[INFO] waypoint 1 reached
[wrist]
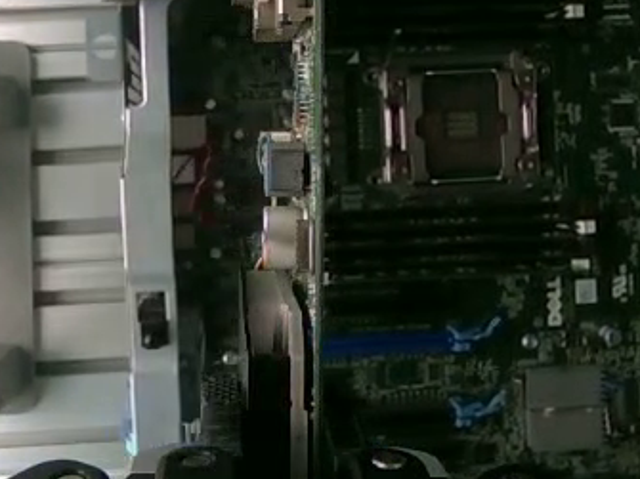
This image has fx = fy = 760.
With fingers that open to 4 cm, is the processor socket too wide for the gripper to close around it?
Yep.

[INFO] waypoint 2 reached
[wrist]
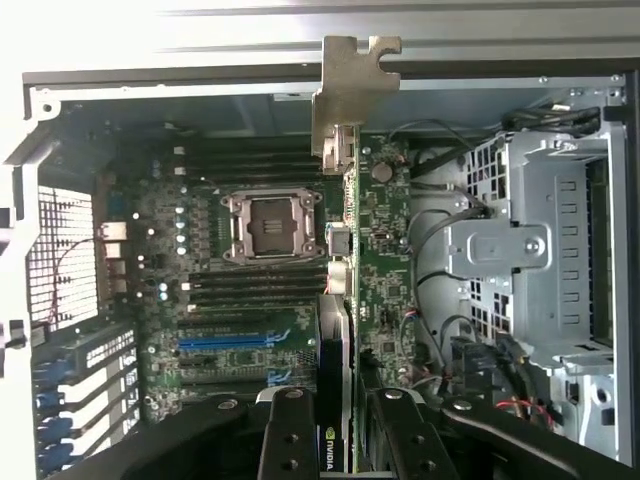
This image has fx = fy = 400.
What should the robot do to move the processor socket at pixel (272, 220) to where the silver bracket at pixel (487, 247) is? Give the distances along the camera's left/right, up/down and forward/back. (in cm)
right by 19, down by 3, back by 7

